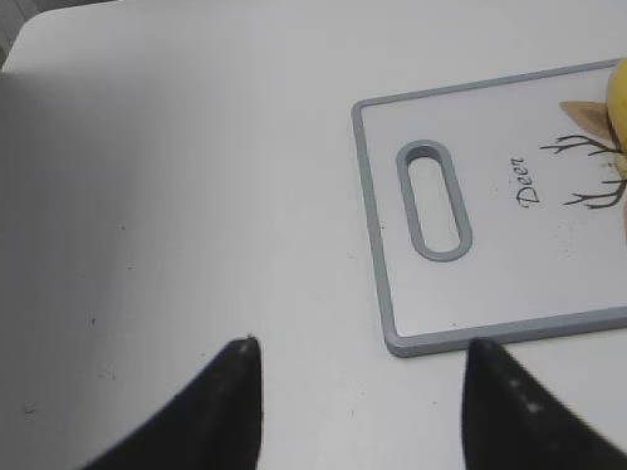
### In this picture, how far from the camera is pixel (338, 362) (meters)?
About 0.362 meters from the camera.

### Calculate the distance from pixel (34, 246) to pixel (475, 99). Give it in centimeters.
It's about 34.3 centimeters.

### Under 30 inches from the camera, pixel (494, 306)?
yes

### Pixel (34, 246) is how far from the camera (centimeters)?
Pixel (34, 246) sits about 44.9 centimeters away.

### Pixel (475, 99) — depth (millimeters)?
Maybe 477 millimeters.

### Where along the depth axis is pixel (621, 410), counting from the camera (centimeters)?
Looks like 32.3 centimeters.

